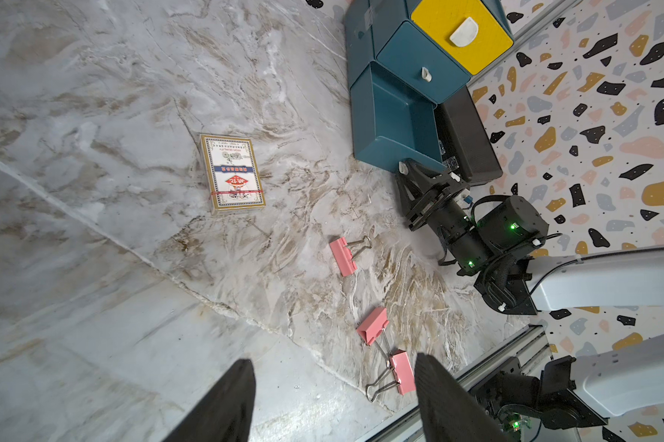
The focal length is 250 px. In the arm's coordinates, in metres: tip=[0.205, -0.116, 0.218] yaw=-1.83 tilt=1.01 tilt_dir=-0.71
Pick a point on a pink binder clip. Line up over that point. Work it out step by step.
Pink binder clip: pixel (338, 246)
Spot straight below the gripper: (217, 351)
Gap right in the picture ≈ 0.136 m
Gap up in the picture ≈ 0.124 m
Picture right, in the arm's axes = (cos(yaw), sin(yaw)) = (cos(-1.83), sin(-1.83)) = (-0.256, -0.967)
Picture up, in the arm's axes = (-sin(yaw), cos(yaw)) = (0.967, -0.256)
Move = gap right × picture right + gap up × picture up = 0.136 × (-0.256, -0.967) + 0.124 × (0.967, -0.256) = (0.085, -0.163) m
Target = tip + move = (0.205, -0.116) + (0.085, -0.163) = (0.290, -0.279) m
Length of the move = √(0.085² + (-0.163)²) = 0.184 m
Lined up to begin with (within 0.02 m)? 0.184 ≥ 0.02, so no
